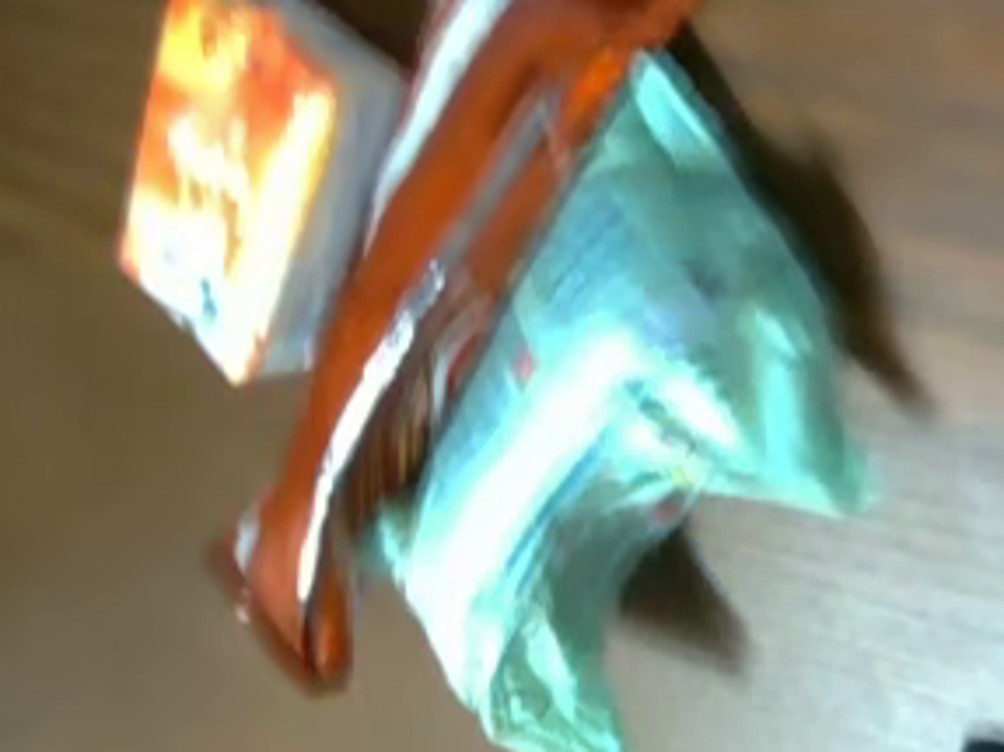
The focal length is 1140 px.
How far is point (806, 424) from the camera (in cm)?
17.9
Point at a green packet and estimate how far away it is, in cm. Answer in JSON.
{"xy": [645, 403], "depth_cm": 17.7}
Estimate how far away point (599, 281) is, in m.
0.184
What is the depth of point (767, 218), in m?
0.189
